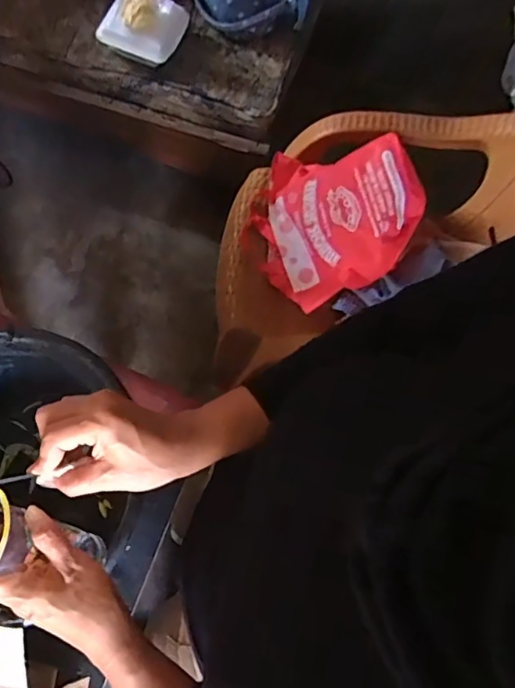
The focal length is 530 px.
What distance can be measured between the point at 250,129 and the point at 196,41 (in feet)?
0.823

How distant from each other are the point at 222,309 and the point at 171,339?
0.286m

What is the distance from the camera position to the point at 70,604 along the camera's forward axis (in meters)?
0.349

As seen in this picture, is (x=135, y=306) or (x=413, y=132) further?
(x=135, y=306)

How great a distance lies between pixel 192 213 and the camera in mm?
1571

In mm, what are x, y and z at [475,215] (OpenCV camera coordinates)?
(428, -260, 1281)

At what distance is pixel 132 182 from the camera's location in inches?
59.44

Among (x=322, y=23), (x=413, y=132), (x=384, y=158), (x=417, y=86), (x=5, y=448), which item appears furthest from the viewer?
(x=417, y=86)

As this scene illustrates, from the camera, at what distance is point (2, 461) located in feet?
1.903

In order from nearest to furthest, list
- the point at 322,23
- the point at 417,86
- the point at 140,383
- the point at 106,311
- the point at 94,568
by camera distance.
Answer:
1. the point at 94,568
2. the point at 140,383
3. the point at 106,311
4. the point at 322,23
5. the point at 417,86

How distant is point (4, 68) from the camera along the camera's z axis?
4.121 ft

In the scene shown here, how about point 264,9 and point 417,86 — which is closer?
point 264,9

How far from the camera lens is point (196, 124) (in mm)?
1361

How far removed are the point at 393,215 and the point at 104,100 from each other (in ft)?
2.449

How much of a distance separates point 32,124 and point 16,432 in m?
1.075

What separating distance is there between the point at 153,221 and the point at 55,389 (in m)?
1.050

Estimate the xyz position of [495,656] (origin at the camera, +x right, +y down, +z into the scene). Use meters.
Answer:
(0.077, 0.107, 0.194)

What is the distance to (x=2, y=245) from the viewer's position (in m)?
1.586

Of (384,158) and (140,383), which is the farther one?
(384,158)

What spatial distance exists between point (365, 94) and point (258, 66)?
0.529 m

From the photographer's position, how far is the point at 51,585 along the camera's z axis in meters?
0.350

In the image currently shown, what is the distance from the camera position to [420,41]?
67.14 inches

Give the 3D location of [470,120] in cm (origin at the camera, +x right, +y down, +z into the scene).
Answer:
(40.8, -45.0, 127.1)
